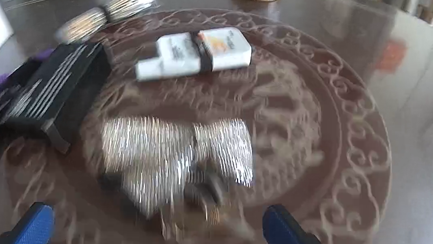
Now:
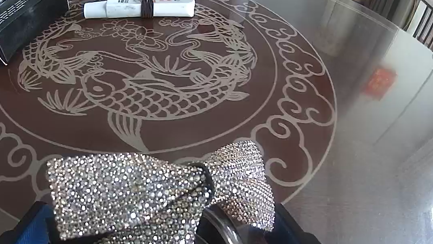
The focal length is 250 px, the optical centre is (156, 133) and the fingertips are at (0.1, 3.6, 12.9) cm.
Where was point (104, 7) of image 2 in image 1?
[161, 66]
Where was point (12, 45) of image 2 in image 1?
[71, 127]
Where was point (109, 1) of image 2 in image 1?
[165, 58]
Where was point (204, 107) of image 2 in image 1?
[292, 179]
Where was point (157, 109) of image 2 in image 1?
[253, 191]
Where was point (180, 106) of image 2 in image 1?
[272, 183]
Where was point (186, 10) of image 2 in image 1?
[244, 59]
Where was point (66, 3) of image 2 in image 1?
[111, 60]
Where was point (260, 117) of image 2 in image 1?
[337, 177]
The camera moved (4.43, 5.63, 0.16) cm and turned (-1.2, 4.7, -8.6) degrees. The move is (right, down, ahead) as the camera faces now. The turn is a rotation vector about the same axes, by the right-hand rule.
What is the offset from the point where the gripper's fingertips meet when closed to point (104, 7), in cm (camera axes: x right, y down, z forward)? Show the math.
Same point in image 1: (161, 66)
Lens distortion: too large to triangulate
Depth ≈ 21.2 cm
Right of the camera ≈ -4.9 cm
Down from the camera ≈ -12.0 cm
Offset = (right, down, depth) − fingertips = (-4.9, -12.0, 21.2) − (0.1, 3.6, 12.9) = (-5.0, -15.6, 8.3) cm
Between the fingers? no
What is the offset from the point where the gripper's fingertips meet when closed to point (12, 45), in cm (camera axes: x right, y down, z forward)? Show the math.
Same point in image 1: (71, 127)
Lens distortion: too large to triangulate
Depth ≈ 18.2 cm
Right of the camera ≈ -12.5 cm
Down from the camera ≈ -7.7 cm
Offset = (right, down, depth) − fingertips = (-12.5, -7.7, 18.2) − (0.1, 3.6, 12.9) = (-12.6, -11.3, 5.3) cm
Between the fingers? no
